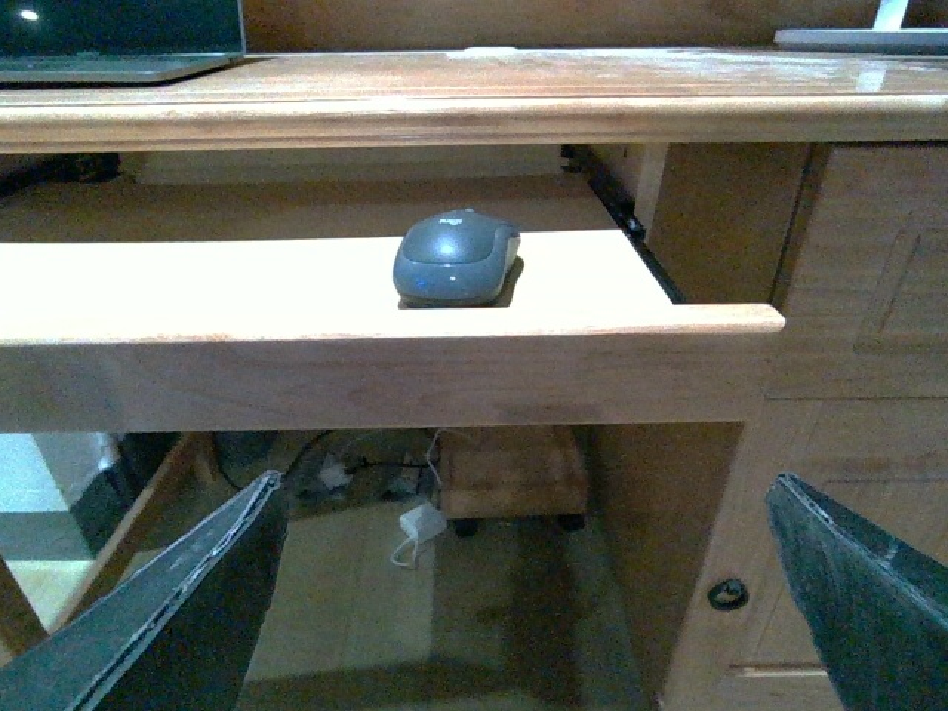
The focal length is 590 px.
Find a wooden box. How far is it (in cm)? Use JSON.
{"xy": [511, 474], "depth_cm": 108.7}
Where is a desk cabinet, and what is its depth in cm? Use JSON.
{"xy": [830, 372], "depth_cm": 46.1}
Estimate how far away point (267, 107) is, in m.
0.357
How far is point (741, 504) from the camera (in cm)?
54.4
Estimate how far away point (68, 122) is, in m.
0.346
